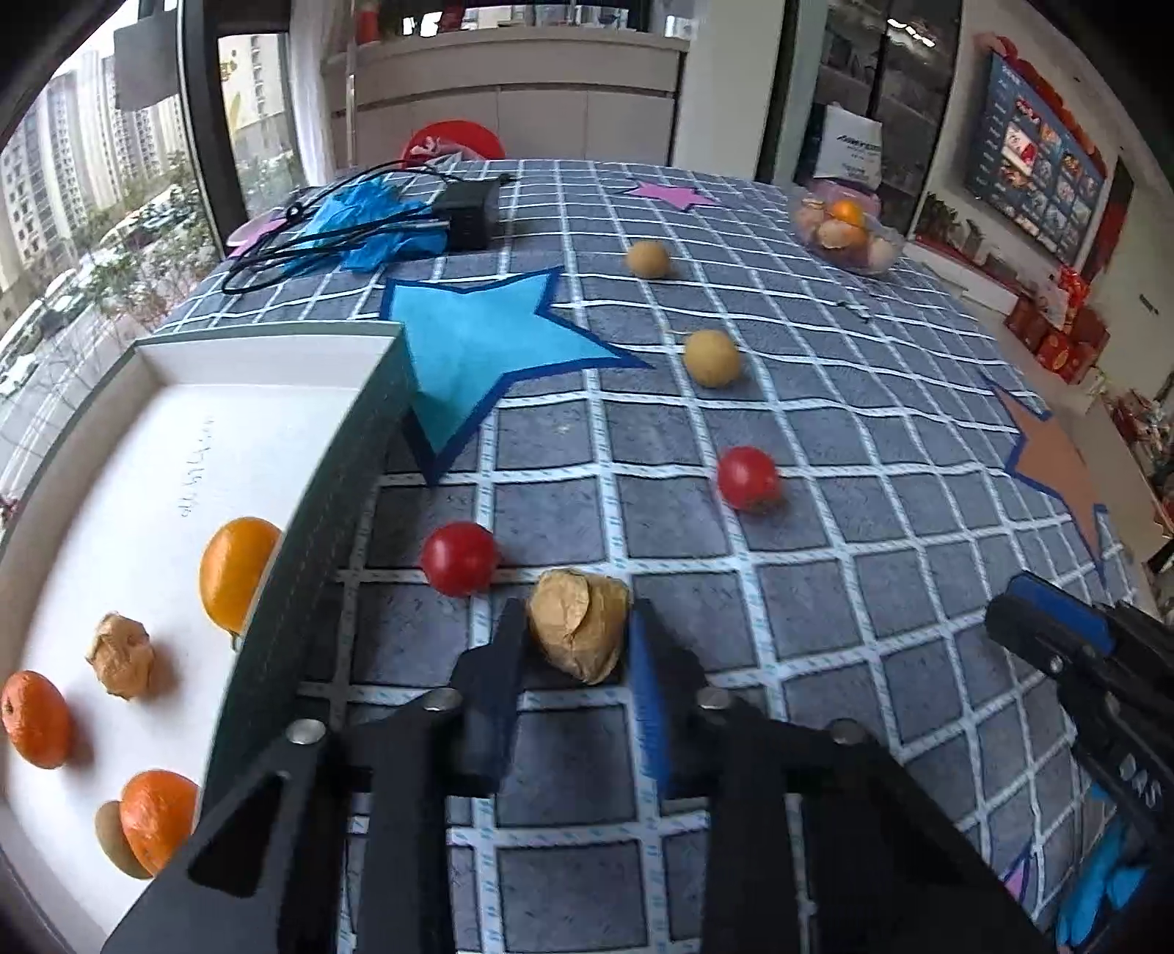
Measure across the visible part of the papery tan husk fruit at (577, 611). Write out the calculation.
True size ≈ 2.6 cm
Edge pixels: (568, 673), (583, 573)
Apparent size = sqrt((583 - 568)^2 + (673 - 573)^2) = 101 px
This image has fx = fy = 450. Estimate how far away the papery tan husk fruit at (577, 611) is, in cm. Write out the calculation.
Distance = focal length * true size / apparent size = 450 * 2.6 / 101 = 11.6 cm
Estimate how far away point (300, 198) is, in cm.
40.5
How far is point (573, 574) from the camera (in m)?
0.115
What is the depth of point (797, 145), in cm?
103.1
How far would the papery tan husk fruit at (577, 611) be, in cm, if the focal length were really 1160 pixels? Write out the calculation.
Distance = focal length * true size / apparent size = 1160 * 2.6 / 101 = 29.9 cm
